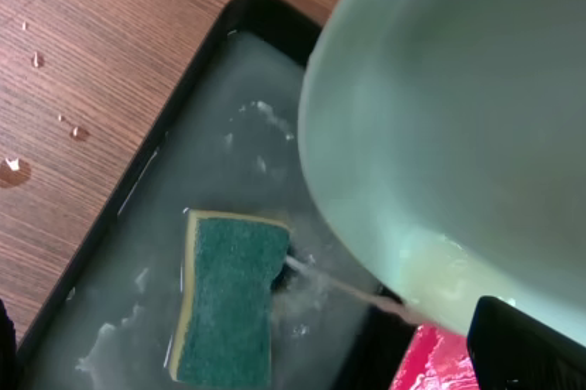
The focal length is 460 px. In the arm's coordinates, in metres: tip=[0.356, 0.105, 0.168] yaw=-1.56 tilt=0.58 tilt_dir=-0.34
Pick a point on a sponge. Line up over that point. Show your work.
Sponge: pixel (236, 245)
Where the gripper would land: (171, 241)
Error right in the image: about 0.033 m
Error up in the image: about 0.001 m
Image right, in the arm's axes = (cos(yaw), sin(yaw)) = (cos(-1.56), sin(-1.56)) = (0.011, -1.000)
Image up, in the arm's axes = (-sin(yaw), cos(yaw)) = (1.000, 0.011)
Move = error right * image right + error up * image up = 0.033 * (0.011, -1.000) + 0.001 * (1.000, 0.011) = (0.001, -0.033) m
New position = tip + move = (0.356, 0.105) + (0.001, -0.033) = (0.357, 0.072) m
Length of the move = sqrt(0.001^2 + (-0.033)^2) = 0.033 m
Lined up before the move (within 0.02 m)? 0.033 >= 0.02, so no
